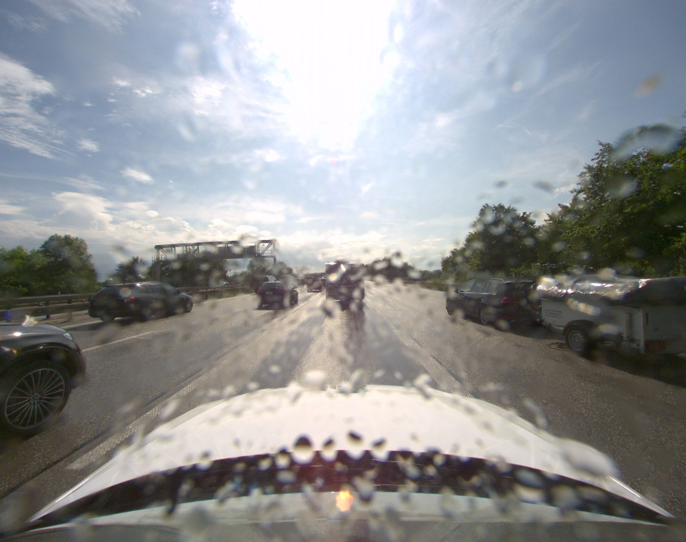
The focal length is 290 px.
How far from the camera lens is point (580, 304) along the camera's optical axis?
554cm

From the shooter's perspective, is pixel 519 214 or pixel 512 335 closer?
pixel 512 335

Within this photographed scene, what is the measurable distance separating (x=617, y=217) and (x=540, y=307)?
14.0 m

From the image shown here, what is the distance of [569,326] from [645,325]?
56.7 inches

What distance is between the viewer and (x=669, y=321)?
4.15 m

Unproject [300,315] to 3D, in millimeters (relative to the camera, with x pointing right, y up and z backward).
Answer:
(-1797, -1834, -12041)

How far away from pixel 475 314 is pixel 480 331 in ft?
5.74

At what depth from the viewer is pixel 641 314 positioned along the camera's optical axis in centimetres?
443

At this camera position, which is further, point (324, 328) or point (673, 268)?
point (673, 268)

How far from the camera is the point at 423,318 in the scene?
10.2 m

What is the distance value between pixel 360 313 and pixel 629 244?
1488 cm

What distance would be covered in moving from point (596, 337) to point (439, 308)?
852cm

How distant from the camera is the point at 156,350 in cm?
619

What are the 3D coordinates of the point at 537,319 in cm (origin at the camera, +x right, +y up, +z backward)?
(484, -120, -728)

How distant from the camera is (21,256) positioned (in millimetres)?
40827

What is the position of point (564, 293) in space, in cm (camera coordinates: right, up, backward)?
(427, -43, -562)

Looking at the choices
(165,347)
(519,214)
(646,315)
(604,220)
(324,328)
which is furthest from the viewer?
(519,214)

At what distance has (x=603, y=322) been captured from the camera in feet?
16.4

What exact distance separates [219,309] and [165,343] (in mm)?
8033

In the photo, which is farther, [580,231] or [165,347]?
[580,231]

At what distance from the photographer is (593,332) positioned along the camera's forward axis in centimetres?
505

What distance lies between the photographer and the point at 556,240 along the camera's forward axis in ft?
76.7

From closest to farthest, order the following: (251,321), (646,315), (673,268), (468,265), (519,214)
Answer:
(646,315) → (251,321) → (673,268) → (519,214) → (468,265)
